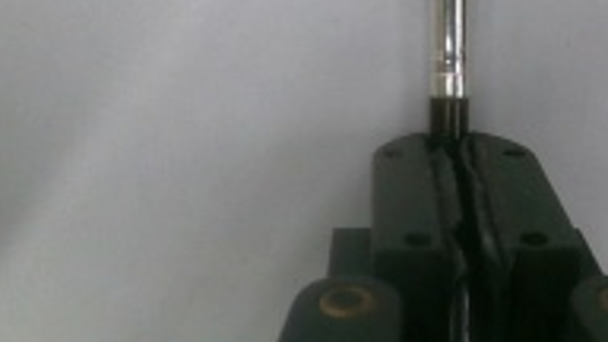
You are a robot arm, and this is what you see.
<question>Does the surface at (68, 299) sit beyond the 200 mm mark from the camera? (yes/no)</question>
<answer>No</answer>
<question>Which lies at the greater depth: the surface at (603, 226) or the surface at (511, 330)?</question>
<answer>The surface at (603, 226) is the more distant one.</answer>
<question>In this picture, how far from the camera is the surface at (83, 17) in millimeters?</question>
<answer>About 104 mm.</answer>
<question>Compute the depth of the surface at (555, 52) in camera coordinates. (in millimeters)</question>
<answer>About 103 mm from the camera.</answer>
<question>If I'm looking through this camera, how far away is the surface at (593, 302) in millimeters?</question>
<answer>67 mm, roughly.</answer>
